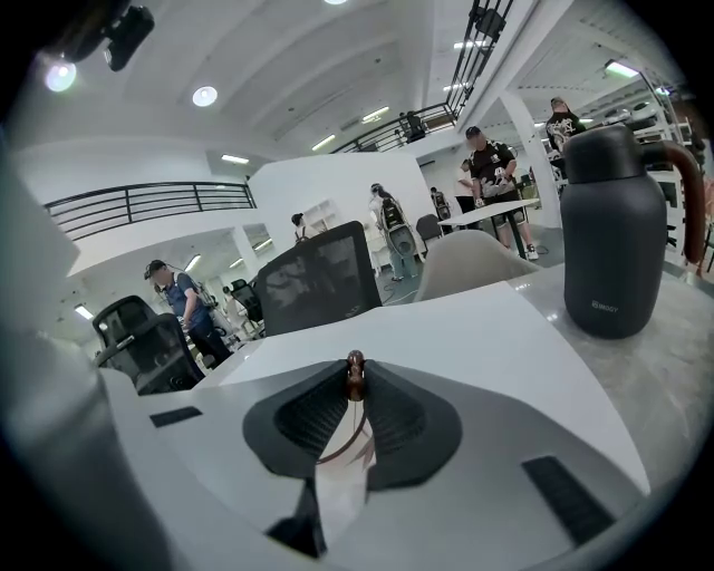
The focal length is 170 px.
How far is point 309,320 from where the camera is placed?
1.563ft

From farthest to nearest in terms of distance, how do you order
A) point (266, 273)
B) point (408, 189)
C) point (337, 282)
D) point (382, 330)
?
point (408, 189), point (266, 273), point (337, 282), point (382, 330)

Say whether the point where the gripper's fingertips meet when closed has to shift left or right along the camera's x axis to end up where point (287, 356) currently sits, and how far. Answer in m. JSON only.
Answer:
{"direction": "left", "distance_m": 0.163}

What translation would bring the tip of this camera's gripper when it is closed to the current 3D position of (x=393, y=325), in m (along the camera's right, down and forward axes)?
(0.074, 0.031, 0.213)

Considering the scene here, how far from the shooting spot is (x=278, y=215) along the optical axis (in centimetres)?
368.1

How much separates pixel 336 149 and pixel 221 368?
18.972 ft

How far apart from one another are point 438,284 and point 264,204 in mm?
4518

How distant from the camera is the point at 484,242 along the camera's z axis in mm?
502

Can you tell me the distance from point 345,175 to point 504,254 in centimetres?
330.2

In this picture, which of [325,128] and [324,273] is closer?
[324,273]

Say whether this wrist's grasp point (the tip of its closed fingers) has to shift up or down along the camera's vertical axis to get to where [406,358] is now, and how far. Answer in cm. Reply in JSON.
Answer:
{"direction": "down", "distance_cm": 6.0}

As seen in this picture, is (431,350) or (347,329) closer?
(431,350)

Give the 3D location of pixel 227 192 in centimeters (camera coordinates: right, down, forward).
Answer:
(-345.8, -236.4, 346.7)

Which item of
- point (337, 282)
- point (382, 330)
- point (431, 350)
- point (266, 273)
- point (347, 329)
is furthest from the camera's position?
point (266, 273)

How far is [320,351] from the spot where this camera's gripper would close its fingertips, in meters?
0.257

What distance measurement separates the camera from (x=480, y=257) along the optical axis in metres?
0.518

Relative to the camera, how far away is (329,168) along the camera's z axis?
300.1cm

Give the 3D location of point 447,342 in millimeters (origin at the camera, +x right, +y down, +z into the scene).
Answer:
(130, 88, 221)

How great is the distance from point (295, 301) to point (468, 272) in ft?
1.973

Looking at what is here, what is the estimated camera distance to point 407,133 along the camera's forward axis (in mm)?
3634

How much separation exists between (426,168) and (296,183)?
354.8 cm

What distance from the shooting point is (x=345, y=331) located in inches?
14.57

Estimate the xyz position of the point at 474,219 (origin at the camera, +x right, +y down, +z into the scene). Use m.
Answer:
(0.800, -0.435, 0.991)

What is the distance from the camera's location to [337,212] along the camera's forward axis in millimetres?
3273

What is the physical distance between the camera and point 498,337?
0.182 metres

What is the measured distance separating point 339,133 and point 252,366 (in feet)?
28.678

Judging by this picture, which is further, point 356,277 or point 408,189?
point 408,189
